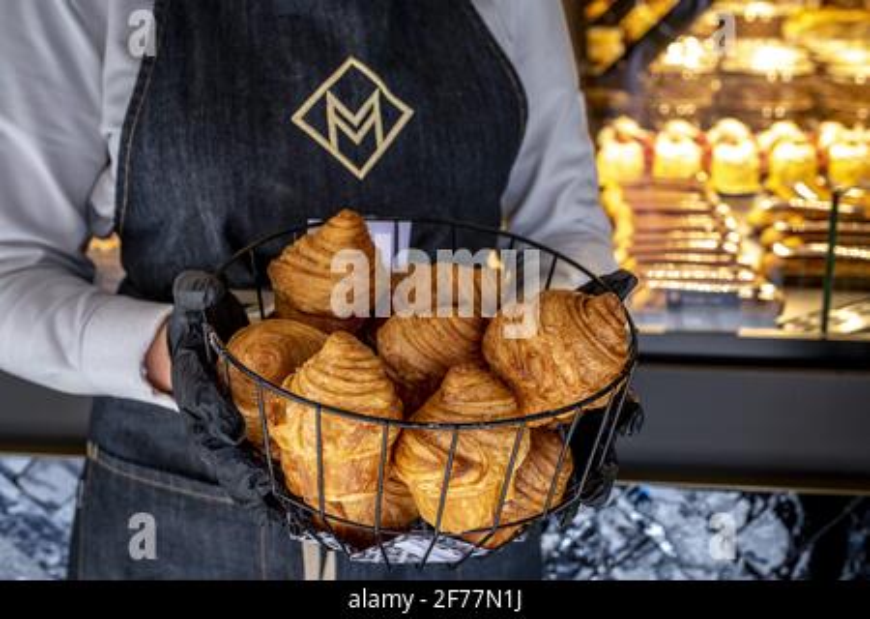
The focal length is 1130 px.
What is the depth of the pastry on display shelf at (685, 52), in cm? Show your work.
Endpoints: (657, 58), (718, 60)
Actual span ≈ 17.1 cm
Apparent span = √((718 - 657)² + (60 - 58)²) = 61 px
Depth = focal length · actual span / apparent span = 1130 · 17.1 / 61 = 316.8 cm
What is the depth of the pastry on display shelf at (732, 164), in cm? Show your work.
Endpoints: (735, 142), (735, 195)
Actual span ≈ 12.4 cm
Apparent span = 195 - 142 = 53 px
Depth = focal length · actual span / apparent span = 1130 · 12.4 / 53 = 264.4 cm
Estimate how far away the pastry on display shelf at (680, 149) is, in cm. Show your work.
Endpoints: (677, 119), (677, 179)
Actual span ≈ 14.3 cm
Apparent span = 179 - 119 = 60 px
Depth = focal length · actual span / apparent span = 1130 · 14.3 / 60 = 269.3 cm
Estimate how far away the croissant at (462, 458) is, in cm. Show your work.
Endpoints: (508, 388), (420, 516)
Actual span ≈ 11.9 cm
Apparent span = √((508 - 420)² + (516 - 388)²) = 155 px
Depth = focal length · actual span / apparent span = 1130 · 11.9 / 155 = 86.8 cm
